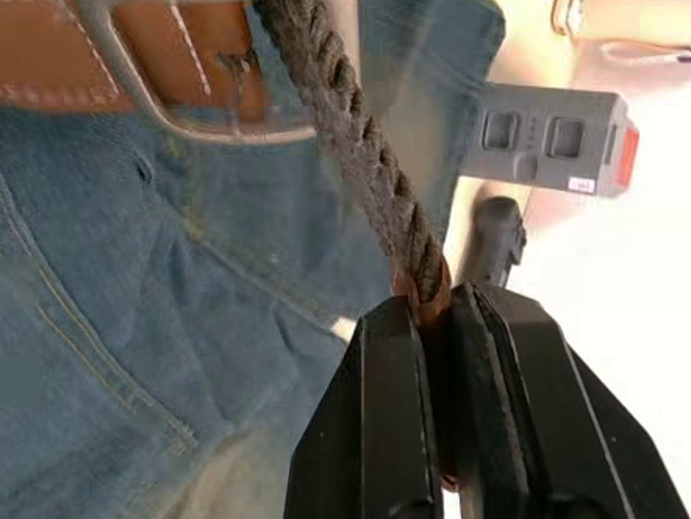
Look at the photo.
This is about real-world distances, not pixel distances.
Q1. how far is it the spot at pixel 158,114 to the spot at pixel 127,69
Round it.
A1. 1cm

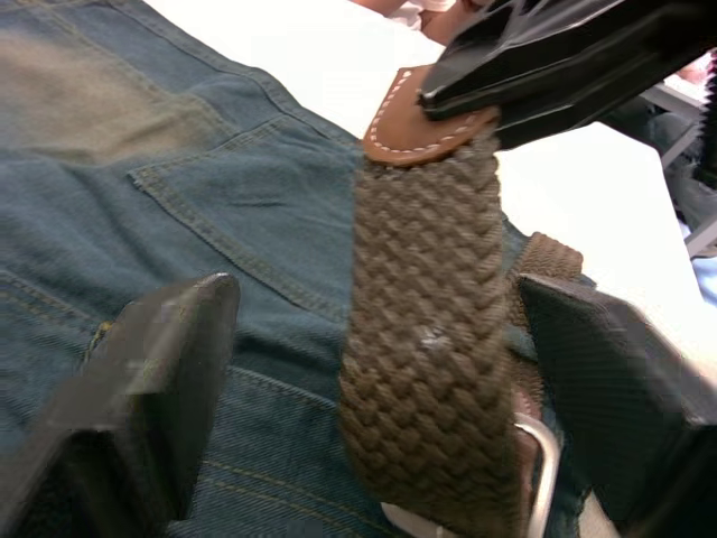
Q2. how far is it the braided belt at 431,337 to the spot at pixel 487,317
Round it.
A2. 1cm

